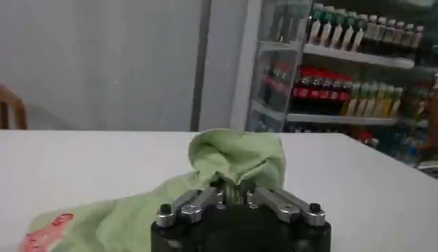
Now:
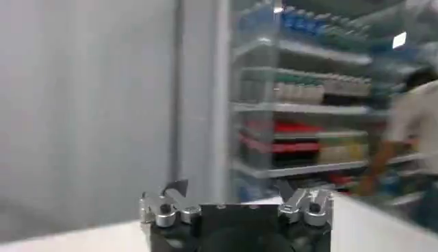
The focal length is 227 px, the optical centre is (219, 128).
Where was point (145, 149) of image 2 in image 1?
[170, 83]
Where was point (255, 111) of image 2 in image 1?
[284, 52]
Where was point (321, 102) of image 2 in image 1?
[359, 48]
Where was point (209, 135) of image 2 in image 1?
[234, 76]
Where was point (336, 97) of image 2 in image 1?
[377, 45]
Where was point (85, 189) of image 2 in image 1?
[116, 115]
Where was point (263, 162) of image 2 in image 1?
[284, 105]
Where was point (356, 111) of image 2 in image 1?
[399, 63]
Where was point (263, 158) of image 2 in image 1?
[285, 101]
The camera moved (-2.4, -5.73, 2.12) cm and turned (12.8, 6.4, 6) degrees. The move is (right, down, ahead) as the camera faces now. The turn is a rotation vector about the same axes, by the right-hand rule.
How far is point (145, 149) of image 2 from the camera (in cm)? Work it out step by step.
In image 1: (170, 83)
Lens distortion: small
With the camera's turn undone = (170, 83) rotated by (-12.8, -6.4, -6) degrees = (142, 140)
Disparity in y = 140 − 149 = -9 px, too small to triangulate
Estimated depth ≈ 155.1 cm
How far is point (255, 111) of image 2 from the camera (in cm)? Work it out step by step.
In image 1: (284, 52)
Lens distortion: small
With the camera's turn undone = (284, 52) rotated by (-12.8, -6.4, -6) degrees = (250, 102)
Disparity in y = 102 − 111 = -9 px, too small to triangulate
Estimated depth ≈ 120.1 cm
